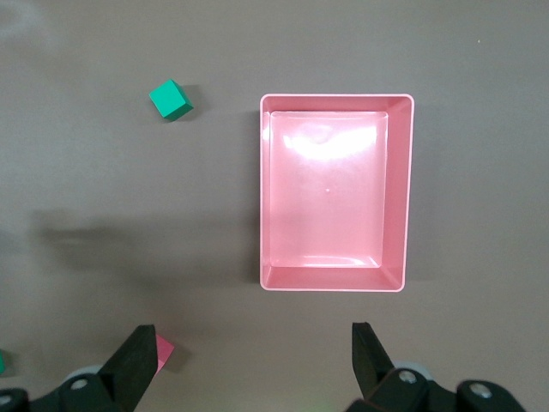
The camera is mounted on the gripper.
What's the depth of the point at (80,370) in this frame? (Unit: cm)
70.3 centimetres

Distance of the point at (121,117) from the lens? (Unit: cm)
62.5 centimetres

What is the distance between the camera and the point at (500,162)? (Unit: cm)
61.0 centimetres

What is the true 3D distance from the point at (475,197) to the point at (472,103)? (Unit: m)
0.173 metres

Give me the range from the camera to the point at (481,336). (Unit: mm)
658 millimetres

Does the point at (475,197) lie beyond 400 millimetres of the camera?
yes

